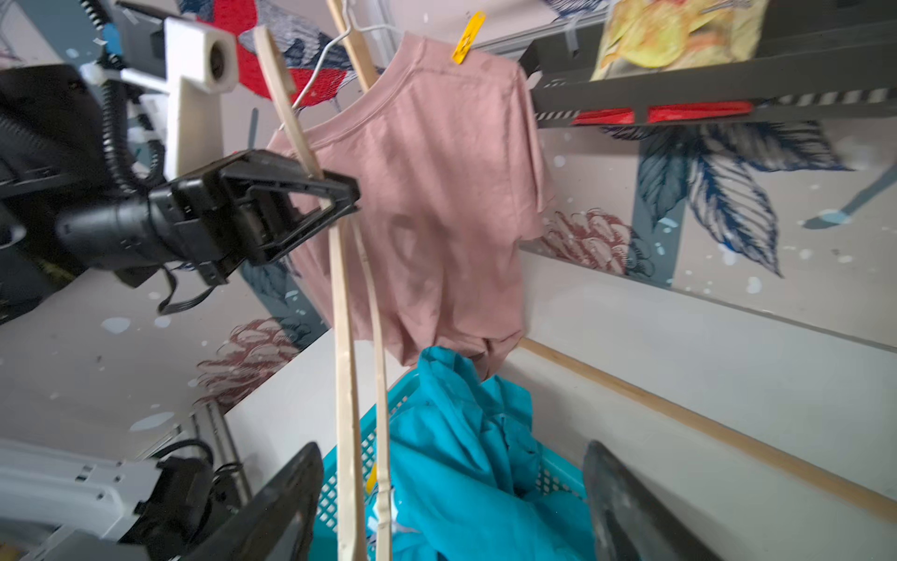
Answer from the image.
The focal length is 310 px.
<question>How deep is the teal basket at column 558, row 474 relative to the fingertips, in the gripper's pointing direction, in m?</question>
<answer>The teal basket at column 558, row 474: 0.146 meters.</answer>
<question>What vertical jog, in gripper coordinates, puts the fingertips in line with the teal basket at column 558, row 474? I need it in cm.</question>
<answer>The gripper should go 23.0 centimeters down.</answer>
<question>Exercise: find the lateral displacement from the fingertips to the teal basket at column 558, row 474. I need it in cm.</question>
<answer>My estimate is 11.2 centimeters right.</answer>
